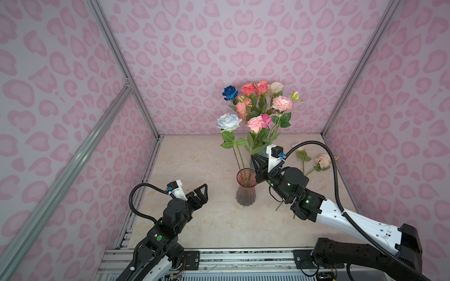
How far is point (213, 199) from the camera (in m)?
0.937
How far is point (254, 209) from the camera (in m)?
0.898
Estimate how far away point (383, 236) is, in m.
0.423
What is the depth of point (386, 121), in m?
0.783
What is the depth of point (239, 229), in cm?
83.4
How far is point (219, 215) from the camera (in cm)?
87.6
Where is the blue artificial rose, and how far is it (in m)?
(230, 93), 0.793 m
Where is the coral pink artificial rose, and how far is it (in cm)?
(247, 89), 81.4 cm
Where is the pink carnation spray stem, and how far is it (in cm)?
(242, 106), 76.3 cm
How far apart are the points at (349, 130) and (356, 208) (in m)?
0.435
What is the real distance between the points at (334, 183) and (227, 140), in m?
0.384
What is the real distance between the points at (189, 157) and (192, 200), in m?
0.483
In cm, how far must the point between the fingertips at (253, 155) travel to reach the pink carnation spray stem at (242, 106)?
22.8
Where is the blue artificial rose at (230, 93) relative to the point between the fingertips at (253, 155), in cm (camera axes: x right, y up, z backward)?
-9.0, 27.8, -11.3
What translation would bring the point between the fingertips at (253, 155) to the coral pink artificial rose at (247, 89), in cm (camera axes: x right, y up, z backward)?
-1.1, 30.4, -13.4
